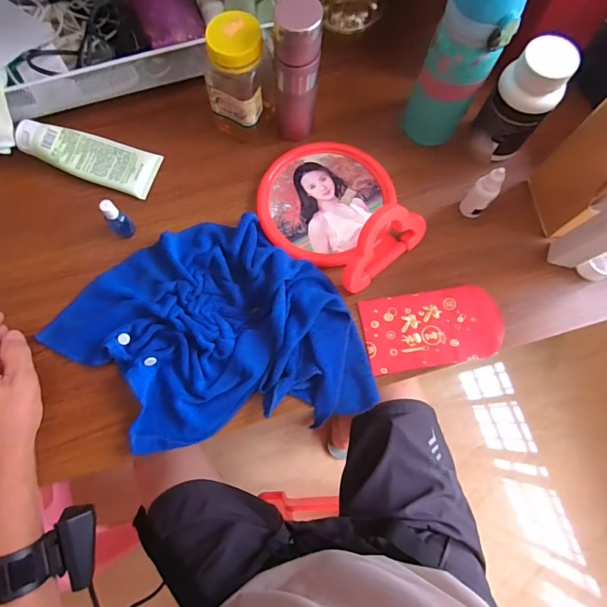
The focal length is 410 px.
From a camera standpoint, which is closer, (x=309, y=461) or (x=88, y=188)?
(x=88, y=188)

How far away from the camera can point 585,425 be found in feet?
3.858

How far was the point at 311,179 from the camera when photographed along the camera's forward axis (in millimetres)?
473

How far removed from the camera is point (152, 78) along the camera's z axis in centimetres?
48.6

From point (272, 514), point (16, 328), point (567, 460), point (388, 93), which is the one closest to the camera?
point (16, 328)

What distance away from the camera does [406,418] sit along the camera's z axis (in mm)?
596

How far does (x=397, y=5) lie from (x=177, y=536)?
30.13 inches

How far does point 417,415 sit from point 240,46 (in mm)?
513

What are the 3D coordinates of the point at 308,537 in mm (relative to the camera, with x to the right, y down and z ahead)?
(7, 328, 550)

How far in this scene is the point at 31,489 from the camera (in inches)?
13.63

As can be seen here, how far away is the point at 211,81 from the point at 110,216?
0.184 m

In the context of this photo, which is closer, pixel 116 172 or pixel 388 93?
pixel 116 172

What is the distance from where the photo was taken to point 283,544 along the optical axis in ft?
1.756

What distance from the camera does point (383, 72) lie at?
0.534 meters

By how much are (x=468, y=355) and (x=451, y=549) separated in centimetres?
27.7

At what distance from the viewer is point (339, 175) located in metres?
0.477

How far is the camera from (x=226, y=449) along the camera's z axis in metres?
1.035

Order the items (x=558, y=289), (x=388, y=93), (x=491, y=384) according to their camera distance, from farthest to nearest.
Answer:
1. (x=491, y=384)
2. (x=388, y=93)
3. (x=558, y=289)

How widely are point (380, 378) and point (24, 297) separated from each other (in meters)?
0.394

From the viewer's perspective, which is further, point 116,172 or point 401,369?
point 116,172

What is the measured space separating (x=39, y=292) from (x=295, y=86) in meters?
0.353

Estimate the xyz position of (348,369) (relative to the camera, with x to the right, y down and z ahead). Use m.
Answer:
(0.044, 0.068, 0.412)

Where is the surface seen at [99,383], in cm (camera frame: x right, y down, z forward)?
(-21.1, 8.3, 40.1)
